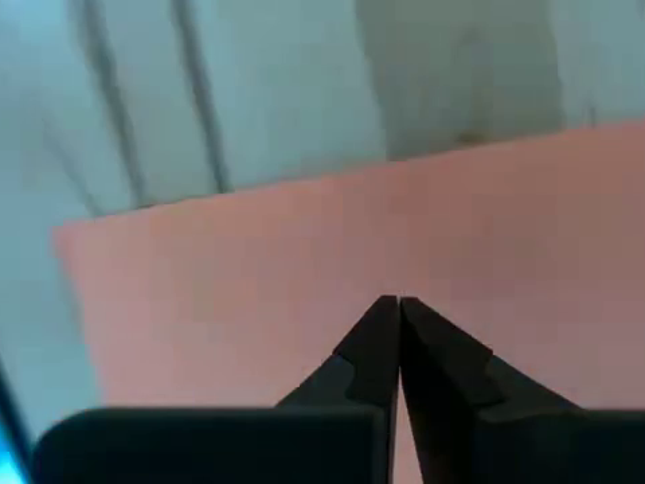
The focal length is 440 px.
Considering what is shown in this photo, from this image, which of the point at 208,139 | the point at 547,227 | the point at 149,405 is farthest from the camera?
the point at 149,405

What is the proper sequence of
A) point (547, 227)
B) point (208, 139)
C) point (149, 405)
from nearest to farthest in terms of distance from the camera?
point (547, 227) → point (208, 139) → point (149, 405)

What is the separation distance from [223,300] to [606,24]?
132 millimetres

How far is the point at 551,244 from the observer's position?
0.104 m

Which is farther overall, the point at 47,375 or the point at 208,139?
the point at 47,375

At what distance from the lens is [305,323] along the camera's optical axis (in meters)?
0.141

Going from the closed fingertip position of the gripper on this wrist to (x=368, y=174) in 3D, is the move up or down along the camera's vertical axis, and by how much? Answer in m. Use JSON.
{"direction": "up", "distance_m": 0.037}

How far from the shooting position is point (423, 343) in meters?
0.078

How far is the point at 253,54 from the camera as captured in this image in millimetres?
122

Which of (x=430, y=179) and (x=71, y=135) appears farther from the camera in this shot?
(x=71, y=135)

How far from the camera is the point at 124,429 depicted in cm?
3.5

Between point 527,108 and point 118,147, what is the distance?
0.126 m

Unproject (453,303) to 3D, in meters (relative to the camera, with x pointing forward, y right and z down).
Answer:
(0.119, 0.037, 0.017)

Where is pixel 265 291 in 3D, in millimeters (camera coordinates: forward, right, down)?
(144, -18, 16)

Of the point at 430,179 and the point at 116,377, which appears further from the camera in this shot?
the point at 116,377

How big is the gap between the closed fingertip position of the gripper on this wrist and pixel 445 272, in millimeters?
19

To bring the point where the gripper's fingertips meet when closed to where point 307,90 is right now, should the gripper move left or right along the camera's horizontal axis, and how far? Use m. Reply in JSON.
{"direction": "left", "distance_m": 0.025}

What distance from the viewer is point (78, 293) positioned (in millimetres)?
179

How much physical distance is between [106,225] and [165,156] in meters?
0.041

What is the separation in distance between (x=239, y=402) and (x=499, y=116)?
0.429 feet

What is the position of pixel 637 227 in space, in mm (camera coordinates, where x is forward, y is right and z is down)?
(96, 74, -3)

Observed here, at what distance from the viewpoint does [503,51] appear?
9.7cm

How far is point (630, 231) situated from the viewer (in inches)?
3.81

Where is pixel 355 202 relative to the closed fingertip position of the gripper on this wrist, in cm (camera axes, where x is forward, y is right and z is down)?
(1.5, -1.1, -3.0)

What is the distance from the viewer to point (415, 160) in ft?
0.366

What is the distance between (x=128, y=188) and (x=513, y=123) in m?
0.123

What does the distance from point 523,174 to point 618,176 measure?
0.83 inches
